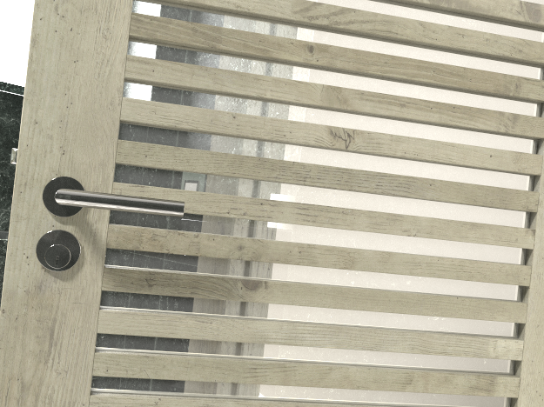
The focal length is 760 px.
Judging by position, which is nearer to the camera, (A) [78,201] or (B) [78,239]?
(A) [78,201]

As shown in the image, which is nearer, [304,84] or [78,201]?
[78,201]

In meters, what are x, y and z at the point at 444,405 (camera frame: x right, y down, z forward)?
(0.30, 0.35, 1.31)

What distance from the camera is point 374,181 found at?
1.26 metres

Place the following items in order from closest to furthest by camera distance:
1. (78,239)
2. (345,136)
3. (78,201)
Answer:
(78,201) → (78,239) → (345,136)

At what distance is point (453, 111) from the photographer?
1.28 meters

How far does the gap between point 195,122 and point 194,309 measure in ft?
0.98

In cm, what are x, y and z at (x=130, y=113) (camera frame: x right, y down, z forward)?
(-22, -14, 119)

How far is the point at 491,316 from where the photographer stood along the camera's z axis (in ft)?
4.26

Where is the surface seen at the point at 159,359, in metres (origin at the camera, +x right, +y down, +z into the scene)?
(-0.17, 0.24, 1.20)

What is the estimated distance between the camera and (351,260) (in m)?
1.25

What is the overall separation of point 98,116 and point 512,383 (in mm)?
828

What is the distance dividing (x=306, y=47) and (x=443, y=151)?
0.29 meters

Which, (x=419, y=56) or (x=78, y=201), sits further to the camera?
(x=419, y=56)

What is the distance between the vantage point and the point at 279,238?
4.10 feet

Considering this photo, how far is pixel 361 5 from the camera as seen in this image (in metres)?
1.27

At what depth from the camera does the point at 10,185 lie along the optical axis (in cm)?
263

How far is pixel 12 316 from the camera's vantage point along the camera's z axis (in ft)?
3.79

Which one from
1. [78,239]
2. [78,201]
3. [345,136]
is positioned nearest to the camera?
[78,201]

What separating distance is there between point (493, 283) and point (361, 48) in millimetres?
472

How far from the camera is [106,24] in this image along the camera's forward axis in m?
1.18

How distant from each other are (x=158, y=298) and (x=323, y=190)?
319 mm

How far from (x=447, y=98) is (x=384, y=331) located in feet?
1.36
